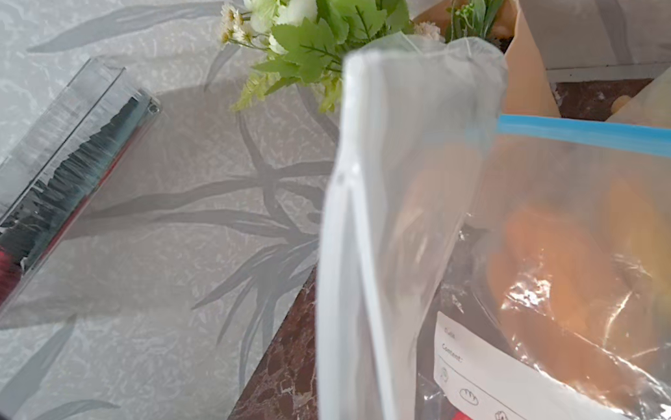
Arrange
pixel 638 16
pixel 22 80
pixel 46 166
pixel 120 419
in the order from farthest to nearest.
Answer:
pixel 120 419
pixel 22 80
pixel 46 166
pixel 638 16

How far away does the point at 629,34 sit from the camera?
0.46 meters

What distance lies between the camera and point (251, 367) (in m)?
0.78

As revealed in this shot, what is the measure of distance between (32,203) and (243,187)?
27.0 cm

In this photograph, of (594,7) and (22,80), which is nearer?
(594,7)

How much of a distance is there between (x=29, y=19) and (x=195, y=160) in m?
0.24

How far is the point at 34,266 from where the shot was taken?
1.670 feet

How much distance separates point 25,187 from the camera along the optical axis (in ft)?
1.73

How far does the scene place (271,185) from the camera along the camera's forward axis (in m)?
0.74

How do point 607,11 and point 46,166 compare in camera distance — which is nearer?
point 607,11

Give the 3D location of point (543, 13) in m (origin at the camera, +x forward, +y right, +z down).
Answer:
(0.510, 0.258, -0.225)

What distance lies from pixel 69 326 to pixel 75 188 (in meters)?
0.22

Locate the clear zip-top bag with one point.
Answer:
[407, 194]

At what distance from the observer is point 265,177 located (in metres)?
0.73

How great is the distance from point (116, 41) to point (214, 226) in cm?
26.6

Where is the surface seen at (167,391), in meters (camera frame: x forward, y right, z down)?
(0.718, -0.255, 0.263)

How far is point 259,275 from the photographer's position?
75.8 centimetres

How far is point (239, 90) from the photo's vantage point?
27.04 inches
